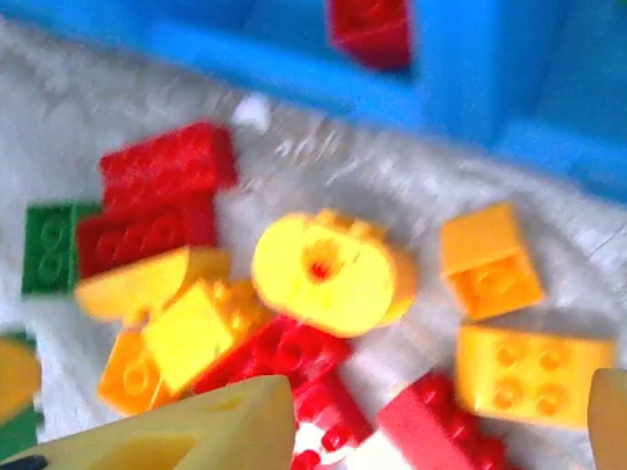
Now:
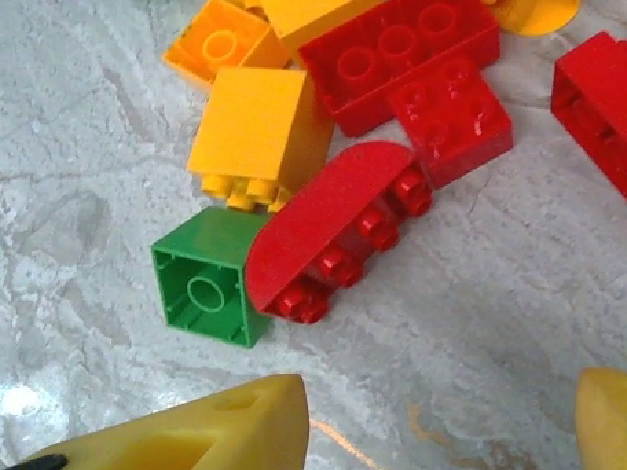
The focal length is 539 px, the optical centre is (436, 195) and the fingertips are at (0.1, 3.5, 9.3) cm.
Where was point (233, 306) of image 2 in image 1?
out of view
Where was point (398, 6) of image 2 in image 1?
[256, 345]
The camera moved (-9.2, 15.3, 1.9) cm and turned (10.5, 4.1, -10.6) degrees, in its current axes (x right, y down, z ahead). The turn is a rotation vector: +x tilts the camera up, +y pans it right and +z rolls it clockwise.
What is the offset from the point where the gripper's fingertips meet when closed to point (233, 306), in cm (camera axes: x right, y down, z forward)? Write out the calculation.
In image 1: out of view, so can't triangulate
Estimated depth ≈ 17.3 cm
Right of the camera = (x - centre x) * depth / focal length = (233 - 436) * 17.3 / 539 = -6.5 cm
Down from the camera = (y - centre y) * depth / focal length = (306 - 195) * 17.3 / 539 = 3.6 cm
Offset = (right, down, depth) - fingertips = (-6.5, 3.6, 17.3) - (0.1, 3.5, 9.3) = (-6.6, 0.1, 8.0) cm
If I closed now, would that point be between the fingertips? no
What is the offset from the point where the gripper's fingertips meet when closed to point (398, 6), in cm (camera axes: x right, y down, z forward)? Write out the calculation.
In image 1: (256, 345)
Lens distortion: small
Without the rotation = (256, 345) rotated by (-10.5, -4.1, 10.6) degrees = (161, 420)
Parallax in y = 420 - 6 = 414 px
Pixels from centre = 420 - 195 = 225 px
Depth = (focal length * move down - pixels from centre * move ahead) / parallax = (539 * 15.3 - 225 * 1.9) / 414 = (8246.7 - 427.5) / 414 = 7819.2 / 414 = 18.9 cm
Right of the camera = (x - centre x) * depth / focal length = (398 - 436) * 18.9 / 539 = -1.3 cm
Down from the camera = (y - centre y) * depth / focal length = (6 - 195) * 18.9 / 539 = -6.6 cm
Offset = (right, down, depth) - fingertips = (-1.3, -6.6, 18.9) - (0.1, 3.5, 9.3) = (-1.4, -10.1, 9.6) cm
If I closed now, would that point be between the fingertips? no
